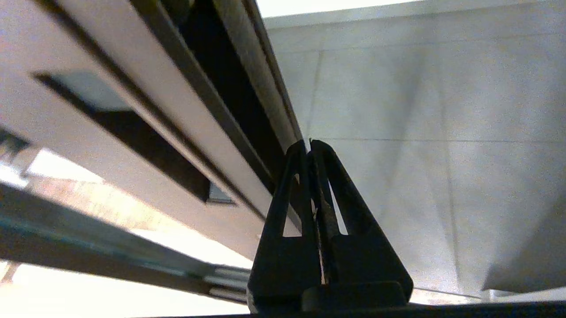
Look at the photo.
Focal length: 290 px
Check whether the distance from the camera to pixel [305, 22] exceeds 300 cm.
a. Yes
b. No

b.

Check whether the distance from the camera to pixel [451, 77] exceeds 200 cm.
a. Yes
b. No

b.

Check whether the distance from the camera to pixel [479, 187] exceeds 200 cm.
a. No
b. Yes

a.

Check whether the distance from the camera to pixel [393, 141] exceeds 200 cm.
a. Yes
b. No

b.

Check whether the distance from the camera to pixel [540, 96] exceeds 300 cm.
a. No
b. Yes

a.

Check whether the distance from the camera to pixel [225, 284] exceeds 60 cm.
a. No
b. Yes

b.

